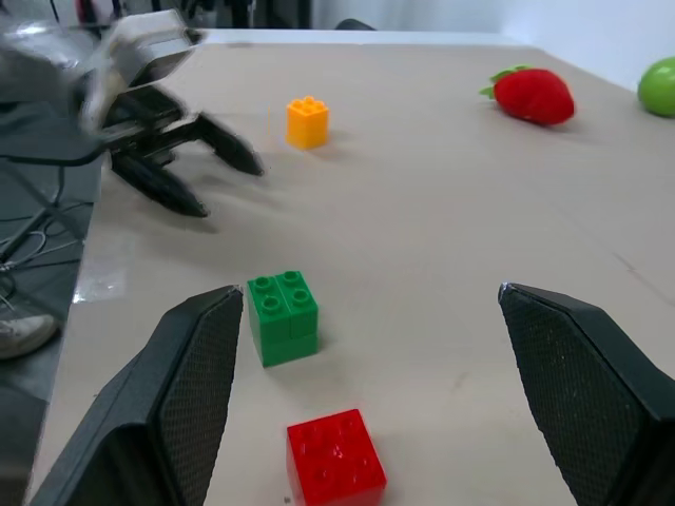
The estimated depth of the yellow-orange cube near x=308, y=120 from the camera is 388 mm.
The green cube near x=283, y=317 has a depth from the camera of 200 mm.
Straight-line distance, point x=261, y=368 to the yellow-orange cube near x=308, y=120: 251 mm.
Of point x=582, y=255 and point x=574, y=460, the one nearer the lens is point x=574, y=460.
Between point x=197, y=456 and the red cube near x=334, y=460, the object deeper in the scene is the red cube near x=334, y=460.
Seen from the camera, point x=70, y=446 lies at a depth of 55 mm.
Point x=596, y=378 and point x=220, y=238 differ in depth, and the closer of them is point x=596, y=378.
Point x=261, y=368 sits 216 mm from the camera.
